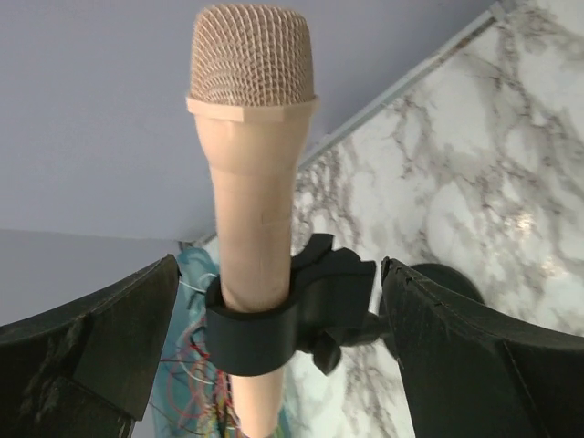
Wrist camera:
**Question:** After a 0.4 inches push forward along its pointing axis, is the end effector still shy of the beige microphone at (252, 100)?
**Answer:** Yes.

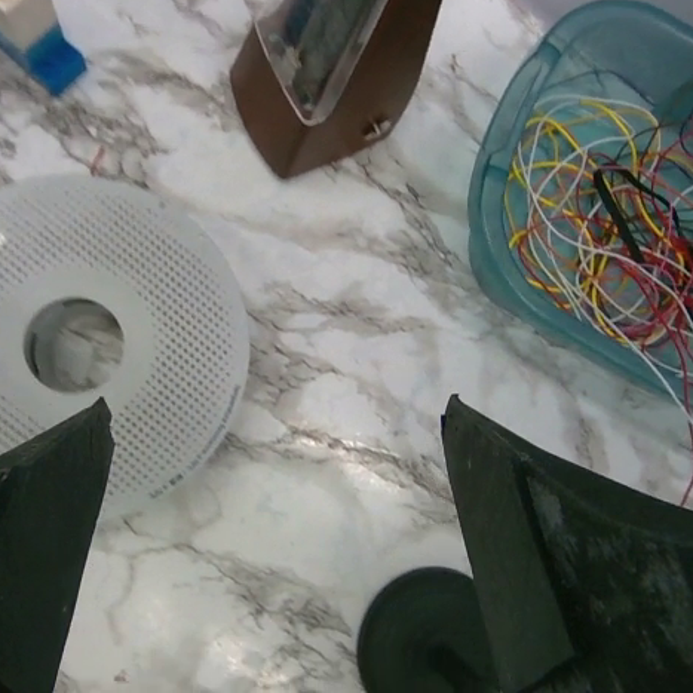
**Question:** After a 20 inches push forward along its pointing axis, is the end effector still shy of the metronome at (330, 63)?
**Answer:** No.

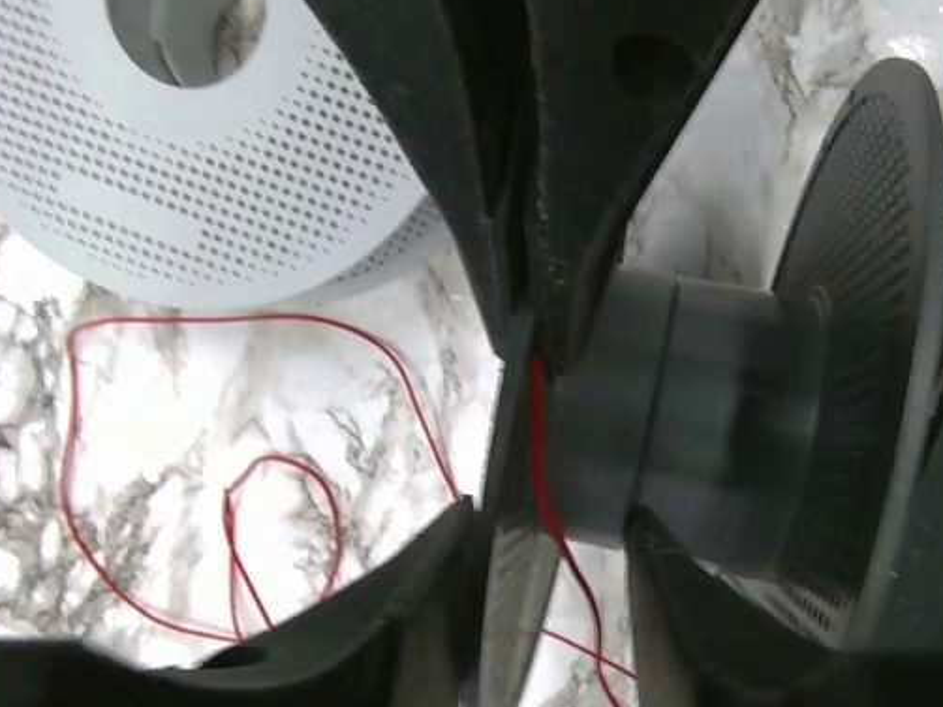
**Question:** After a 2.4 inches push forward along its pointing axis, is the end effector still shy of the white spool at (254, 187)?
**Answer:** Yes.

